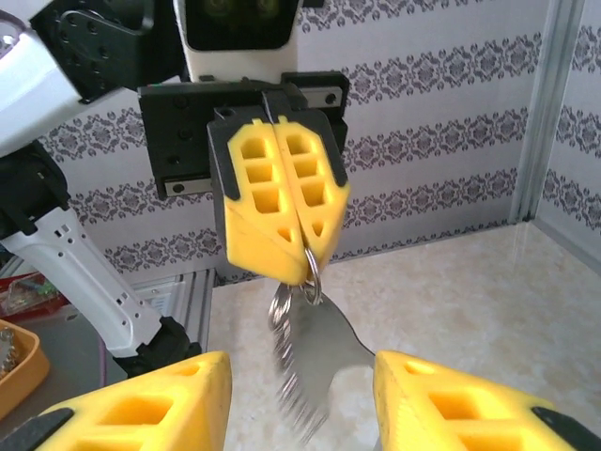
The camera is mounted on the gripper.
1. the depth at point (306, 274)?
About 13.6 cm from the camera.
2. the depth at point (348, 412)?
About 50.8 cm from the camera.
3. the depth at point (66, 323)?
About 75.1 cm from the camera.
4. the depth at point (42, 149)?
About 40.4 cm from the camera.
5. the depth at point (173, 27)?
About 23.1 cm from the camera.
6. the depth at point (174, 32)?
About 23.4 cm from the camera.
